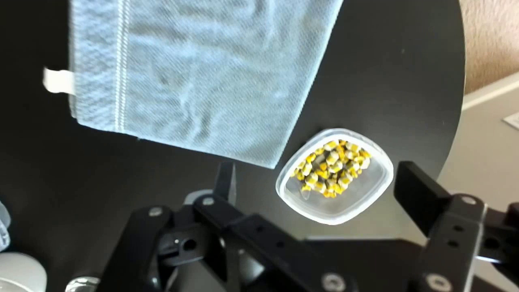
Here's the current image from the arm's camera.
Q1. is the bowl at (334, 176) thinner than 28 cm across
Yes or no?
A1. yes

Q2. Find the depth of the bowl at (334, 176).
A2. 53.7 cm

